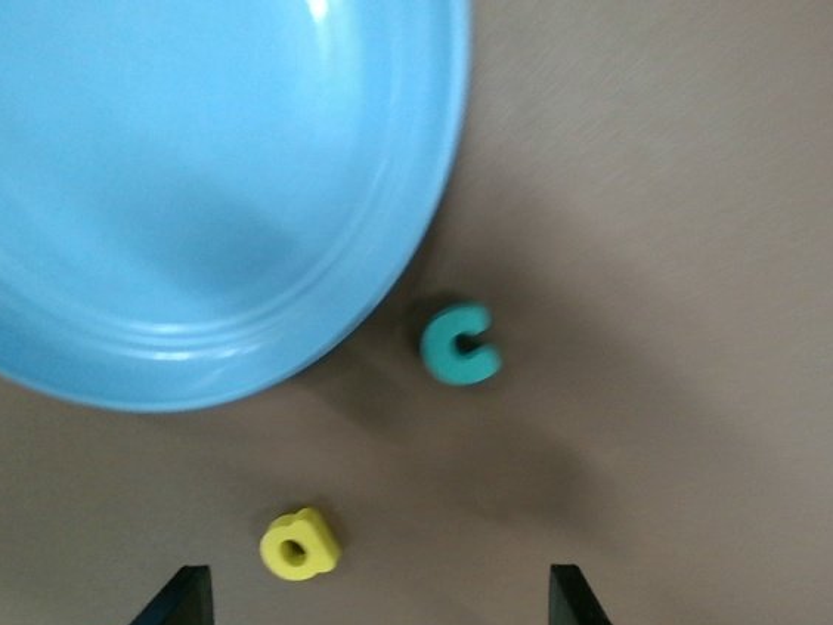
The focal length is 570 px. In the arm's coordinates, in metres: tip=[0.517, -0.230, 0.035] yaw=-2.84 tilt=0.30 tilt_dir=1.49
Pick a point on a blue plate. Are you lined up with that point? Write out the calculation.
Blue plate: at (188, 185)
Where the gripper would land: (402, 491)
Gap right in the image ~ -0.062 m
Gap up in the image ~ 0.106 m
Image right, in the arm's axes = (cos(yaw), sin(yaw)) = (cos(-2.84), sin(-2.84)) = (-0.955, -0.297)
Image up, in the arm's axes = (-sin(yaw), cos(yaw)) = (0.297, -0.955)
Move = gap right * image right + gap up * image up = -0.062 * (-0.955, -0.297) + 0.106 * (0.297, -0.955) = (0.091, -0.083) m
Target = tip + move = (0.517, -0.230) + (0.091, -0.083) = (0.608, -0.313) m
Length of the move = sqrt(0.091**2 + (-0.083)**2) = 0.123 m
Lined up (within 0.02 m)? 0.123 >= 0.02, so no
